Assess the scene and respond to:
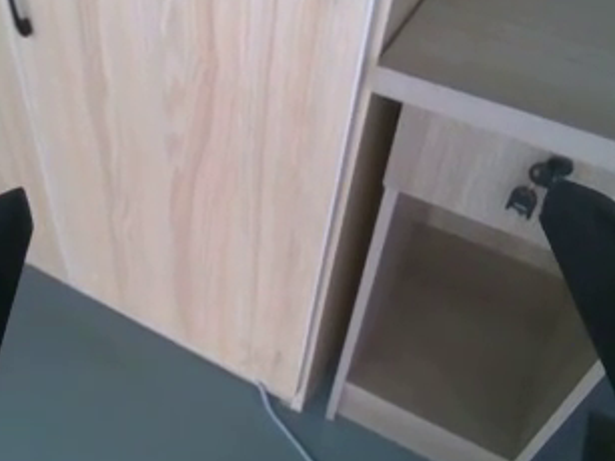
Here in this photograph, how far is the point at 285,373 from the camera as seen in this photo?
3.175 feet

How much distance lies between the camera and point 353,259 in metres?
0.84

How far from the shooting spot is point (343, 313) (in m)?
0.93

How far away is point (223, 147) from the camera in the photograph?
71.3 centimetres

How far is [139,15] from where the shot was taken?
2.100 ft

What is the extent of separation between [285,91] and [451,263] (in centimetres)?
60.6

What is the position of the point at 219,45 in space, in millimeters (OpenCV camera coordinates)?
(-85, -176, 625)

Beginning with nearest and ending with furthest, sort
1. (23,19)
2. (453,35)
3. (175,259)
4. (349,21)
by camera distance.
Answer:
(349,21), (453,35), (23,19), (175,259)

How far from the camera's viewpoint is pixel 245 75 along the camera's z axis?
637 mm

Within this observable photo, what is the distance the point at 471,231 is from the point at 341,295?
1.234 feet

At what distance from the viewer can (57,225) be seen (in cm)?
96.9

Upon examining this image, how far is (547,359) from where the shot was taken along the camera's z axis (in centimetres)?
100.4

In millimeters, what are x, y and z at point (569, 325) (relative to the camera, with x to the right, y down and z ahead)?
(358, 133, 962)

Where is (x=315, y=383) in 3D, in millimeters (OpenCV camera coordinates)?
(10, 237, 1013)

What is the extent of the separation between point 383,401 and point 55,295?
60.6 centimetres

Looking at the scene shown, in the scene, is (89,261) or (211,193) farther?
(89,261)

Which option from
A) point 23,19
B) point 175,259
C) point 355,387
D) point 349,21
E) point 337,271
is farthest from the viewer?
point 355,387

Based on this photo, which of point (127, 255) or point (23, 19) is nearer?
point (23, 19)

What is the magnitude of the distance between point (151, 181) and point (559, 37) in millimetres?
468

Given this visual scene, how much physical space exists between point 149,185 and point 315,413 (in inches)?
19.21

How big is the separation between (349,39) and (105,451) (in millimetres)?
749

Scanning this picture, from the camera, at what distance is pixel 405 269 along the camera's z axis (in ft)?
3.69

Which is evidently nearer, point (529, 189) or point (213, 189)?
point (529, 189)
